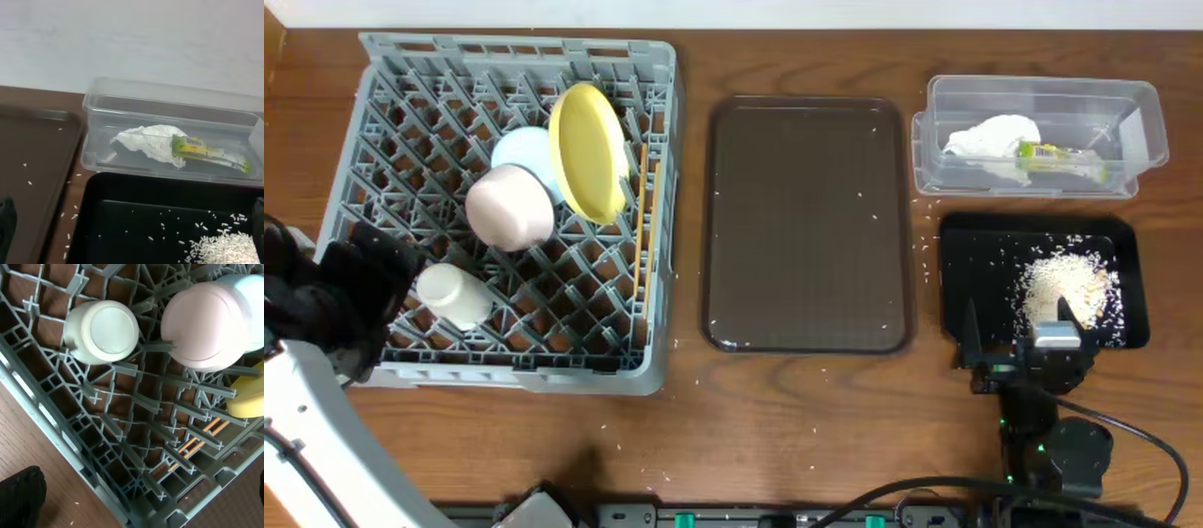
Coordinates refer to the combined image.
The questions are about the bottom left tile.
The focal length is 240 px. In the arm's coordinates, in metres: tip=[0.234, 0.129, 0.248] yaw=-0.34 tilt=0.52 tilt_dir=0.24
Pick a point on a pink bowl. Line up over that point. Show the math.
Pink bowl: at (206, 324)
Spot straight below the gripper: (68, 390)
Gap right in the image ≈ 0.148 m
Gap up in the image ≈ 0.085 m
Image right, in the arm's axes = (cos(yaw), sin(yaw)) = (cos(-0.34), sin(-0.34)) = (0.943, -0.333)
Image up, in the arm's axes = (-sin(yaw), cos(yaw)) = (0.333, 0.943)
Move = gap right · image right + gap up · image up = 0.148 · (0.943, -0.333) + 0.085 · (0.333, 0.943) = (0.168, 0.031) m
Target = tip + move = (0.234, 0.129) + (0.168, 0.031) = (0.402, 0.160) m
Distance to move = √(0.168² + 0.031²) = 0.171 m
Lined up before moving (within 0.02 m)? 0.171 ≥ 0.02, so no
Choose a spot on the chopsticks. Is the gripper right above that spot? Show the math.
Chopsticks: at (190, 443)
Spot straight below the gripper: (68, 390)
Gap right in the image ≈ 0.196 m
Gap up in the image ≈ -0.102 m
Image right, in the arm's axes = (cos(yaw), sin(yaw)) = (cos(-0.34), sin(-0.34)) = (0.943, -0.333)
Image up, in the arm's axes = (-sin(yaw), cos(yaw)) = (0.333, 0.943)
Move = gap right · image right + gap up · image up = 0.196 · (0.943, -0.333) + (-0.102) · (0.333, 0.943) = (0.151, -0.161) m
Target = tip + move = (0.234, 0.129) + (0.151, -0.161) = (0.385, -0.032) m
Distance to move = √(0.151² + (-0.161)²) = 0.221 m
Lined up (within 0.02 m)? 0.221 ≥ 0.02, so no
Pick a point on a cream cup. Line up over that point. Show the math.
Cream cup: at (100, 331)
Spot straight below the gripper: (68, 390)
Gap right in the image ≈ 0.021 m
Gap up in the image ≈ 0.070 m
Image right, in the arm's axes = (cos(yaw), sin(yaw)) = (cos(-0.34), sin(-0.34)) = (0.943, -0.333)
Image up, in the arm's axes = (-sin(yaw), cos(yaw)) = (0.333, 0.943)
Move = gap right · image right + gap up · image up = 0.021 · (0.943, -0.333) + 0.070 · (0.333, 0.943) = (0.043, 0.059) m
Target = tip + move = (0.234, 0.129) + (0.043, 0.059) = (0.277, 0.188) m
Distance to move = √(0.043² + 0.059²) = 0.073 m
Lined up before moving (within 0.02 m)? 0.073 ≥ 0.02, so no
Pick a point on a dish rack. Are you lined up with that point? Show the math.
Dish rack: at (24, 389)
Spot straight below the gripper: (68, 390)
Gap right in the image ≈ -0.049 m
Gap up in the image ≈ 0.015 m
Image right, in the arm's axes = (cos(yaw), sin(yaw)) = (cos(-0.34), sin(-0.34)) = (0.943, -0.333)
Image up, in the arm's axes = (-sin(yaw), cos(yaw)) = (0.333, 0.943)
Move = gap right · image right + gap up · image up = -0.049 · (0.943, -0.333) + 0.015 · (0.333, 0.943) = (-0.041, 0.030) m
Target = tip + move = (0.234, 0.129) + (-0.041, 0.030) = (0.193, 0.159) m
Distance to move = √((-0.041)² + 0.030²) = 0.051 m
Lined up (within 0.02 m)? 0.051 ≥ 0.02, so no
